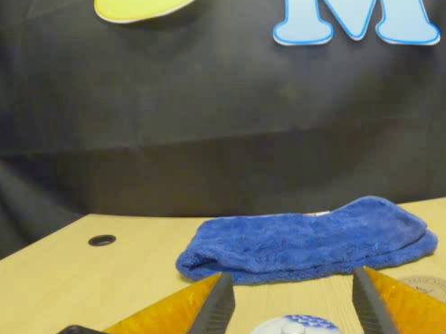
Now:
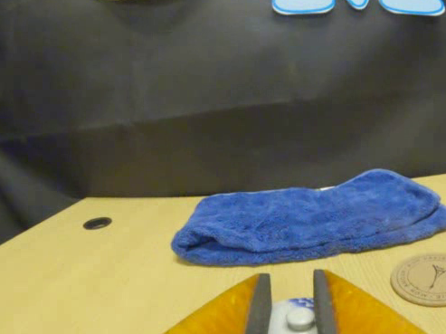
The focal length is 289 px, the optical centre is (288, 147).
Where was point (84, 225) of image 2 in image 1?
[89, 242]
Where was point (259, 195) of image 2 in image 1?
[257, 219]
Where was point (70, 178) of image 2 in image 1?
[74, 195]
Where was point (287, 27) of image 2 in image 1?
[287, 57]
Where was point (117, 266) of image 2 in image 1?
[123, 283]
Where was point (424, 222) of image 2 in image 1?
[411, 247]
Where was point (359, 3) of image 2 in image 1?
[357, 33]
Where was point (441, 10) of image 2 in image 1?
[436, 39]
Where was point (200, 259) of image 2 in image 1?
[202, 278]
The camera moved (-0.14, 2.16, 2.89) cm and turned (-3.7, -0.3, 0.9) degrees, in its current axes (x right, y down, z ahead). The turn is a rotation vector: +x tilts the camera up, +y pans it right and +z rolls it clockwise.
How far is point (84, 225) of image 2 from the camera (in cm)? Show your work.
In image 1: (89, 242)
Lens distortion: too large to triangulate
Estimated depth ~ 42.4 cm
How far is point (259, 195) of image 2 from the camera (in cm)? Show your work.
In image 1: (257, 219)
Lens distortion: too large to triangulate
Estimated depth ~ 46.2 cm
